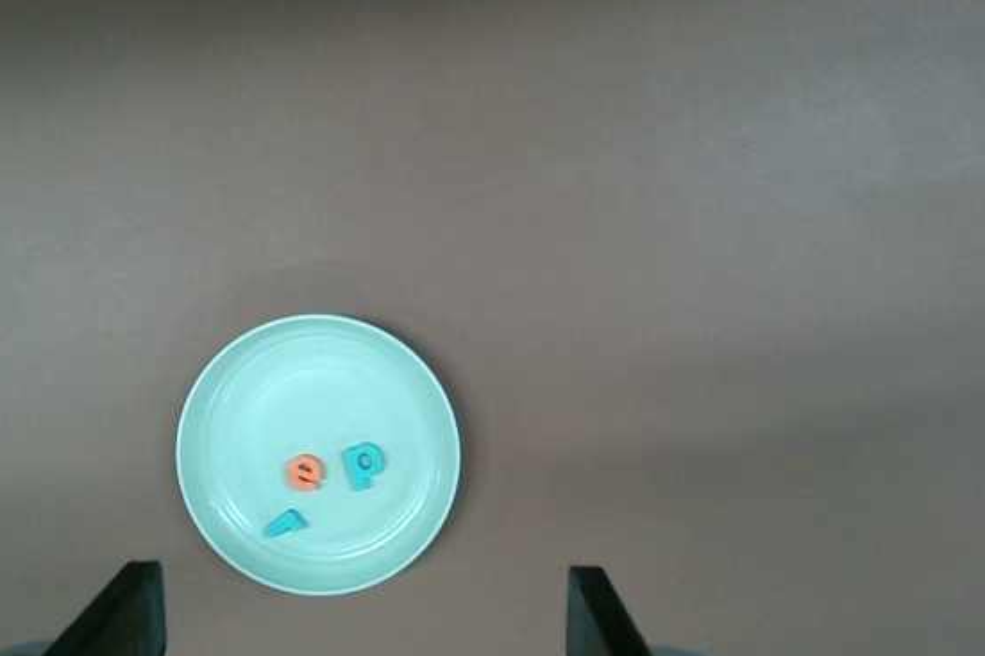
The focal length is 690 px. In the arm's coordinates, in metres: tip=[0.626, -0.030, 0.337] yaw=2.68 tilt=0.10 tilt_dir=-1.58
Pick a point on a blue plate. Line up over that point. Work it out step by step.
Blue plate: pixel (319, 394)
Where the gripper would land: (418, 402)
Gap right in the image ≈ -0.072 m
Gap up in the image ≈ 0.006 m
Image right, in the arm's axes = (cos(yaw), sin(yaw)) = (cos(2.68), sin(2.68)) = (-0.895, 0.445)
Image up, in the arm's axes = (-sin(yaw), cos(yaw)) = (-0.445, -0.895)
Move = gap right × image right + gap up × image up = -0.072 × (-0.895, 0.445) + 0.006 × (-0.445, -0.895) = (0.062, -0.037) m
New position = tip + move = (0.626, -0.030) + (0.062, -0.037) = (0.688, -0.067) m
Length of the move = √(0.062² + (-0.037)²) = 0.072 m
Already lined up (within 0.02 m)? 0.072 ≥ 0.02, so no
